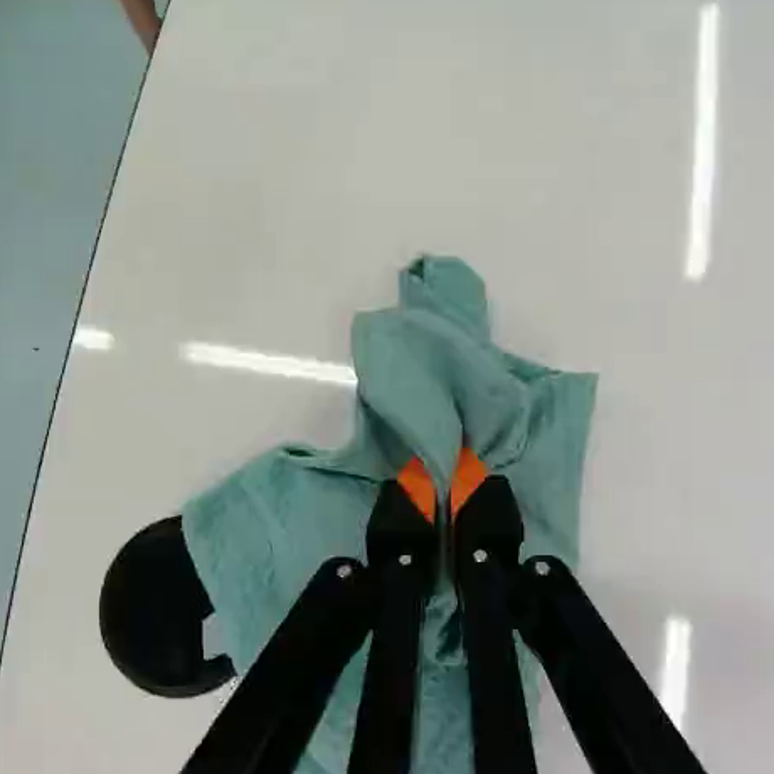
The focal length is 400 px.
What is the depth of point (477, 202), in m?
0.24
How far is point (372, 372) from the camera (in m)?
0.20
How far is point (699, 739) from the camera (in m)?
0.19
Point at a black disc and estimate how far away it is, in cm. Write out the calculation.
Location: (148, 606)
Edges: (128, 542), (183, 697)
Span in pixels = sqrt((183 - 128)^2 + (697 - 542)^2) = 164 px
True span ≈ 8.1 cm
Distance from the camera = focal length * true span / span in pixels = 400 * 8.1 / 164 = 19.8 cm
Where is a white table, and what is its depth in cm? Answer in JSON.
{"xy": [559, 130], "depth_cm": 24.6}
